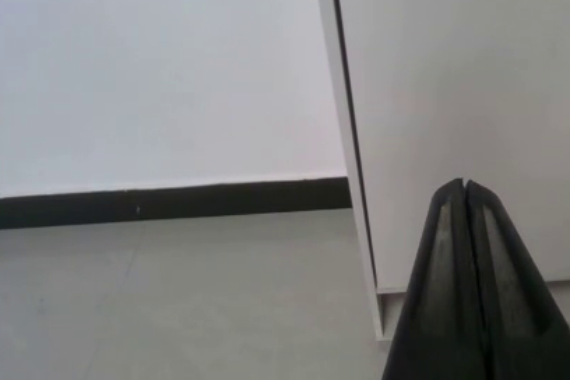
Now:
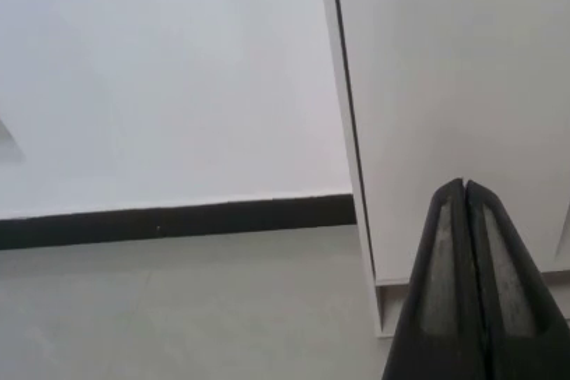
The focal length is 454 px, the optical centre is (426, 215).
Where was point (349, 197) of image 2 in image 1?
[346, 184]
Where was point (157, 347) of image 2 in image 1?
[137, 346]
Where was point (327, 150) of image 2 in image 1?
[322, 130]
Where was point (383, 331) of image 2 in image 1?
[384, 335]
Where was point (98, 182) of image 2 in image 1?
[66, 161]
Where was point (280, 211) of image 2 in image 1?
[271, 195]
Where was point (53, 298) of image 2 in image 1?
[25, 287]
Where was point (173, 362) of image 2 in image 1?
[155, 363]
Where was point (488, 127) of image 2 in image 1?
[514, 130]
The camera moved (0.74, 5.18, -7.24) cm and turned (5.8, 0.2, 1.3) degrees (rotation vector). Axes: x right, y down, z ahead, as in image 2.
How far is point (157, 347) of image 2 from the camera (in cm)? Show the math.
Match in image 1: (137, 346)
Lens distortion: small
Without the rotation = (137, 346) rotated by (-5.8, -0.2, -1.3) degrees = (128, 405)
Shift in y = 405 - 347 = 58 px
Pixels from centre = 405 - 215 = 190 px
Depth = (focal length * move down - pixels from centre * move ahead) / shift = (454 * 5.18 - 190 * (-7.24)) / 58 = (2351.72 - (-1375.6)) / 58 = 3727.32 / 58 = 64.3 cm
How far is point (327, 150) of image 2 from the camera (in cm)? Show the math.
Match in image 1: (322, 130)
Lens distortion: small
Without the rotation = (322, 130) rotated by (-5.8, -0.2, -1.3) degrees = (320, 179)
Shift in y = 179 - 150 = 29 px
Pixels from centre = 179 - 215 = -36 px
Depth = (focal length * move down - pixels from centre * move ahead) / shift = (454 * 5.18 - (-36) * (-7.24)) / 29 = (2351.72 - 260.64) / 29 = 2091.08 / 29 = 72.1 cm
